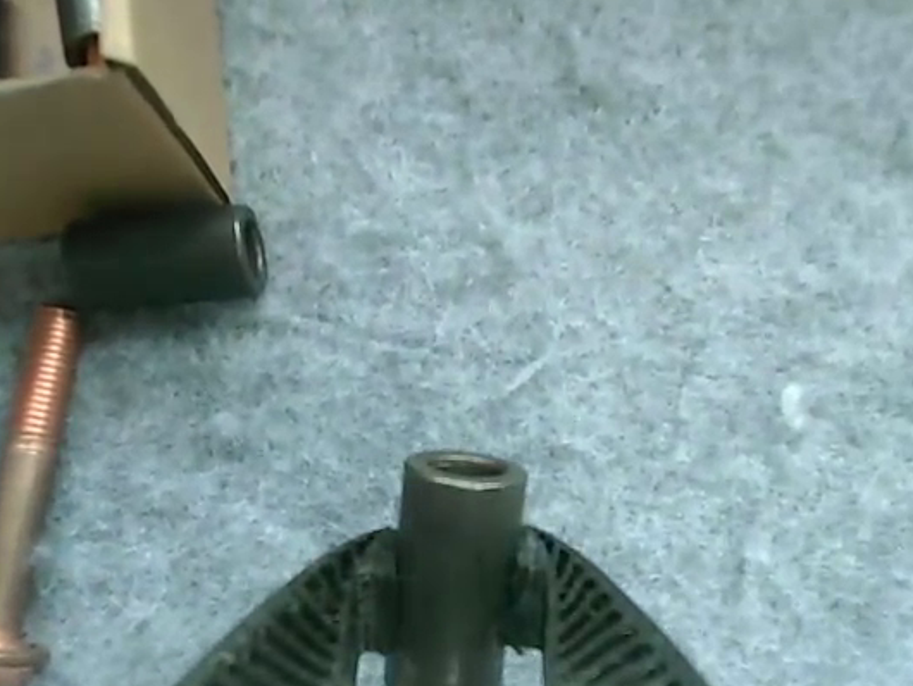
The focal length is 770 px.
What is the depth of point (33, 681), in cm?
14.7
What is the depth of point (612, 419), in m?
0.157
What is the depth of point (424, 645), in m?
0.112
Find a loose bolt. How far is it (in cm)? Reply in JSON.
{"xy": [11, 507], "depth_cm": 14.5}
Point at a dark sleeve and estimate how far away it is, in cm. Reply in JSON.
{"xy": [457, 566], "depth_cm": 11.0}
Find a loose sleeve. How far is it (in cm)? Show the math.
Location: (164, 254)
Edge pixels: (159, 206), (168, 305)
Apparent span = √((168 - 159)² + (305 - 206)²) = 99 px
Real span ≈ 2.0 cm
Distance from the camera = focal length · real span / apparent span = 770 · 2.0 / 99 = 15.6 cm
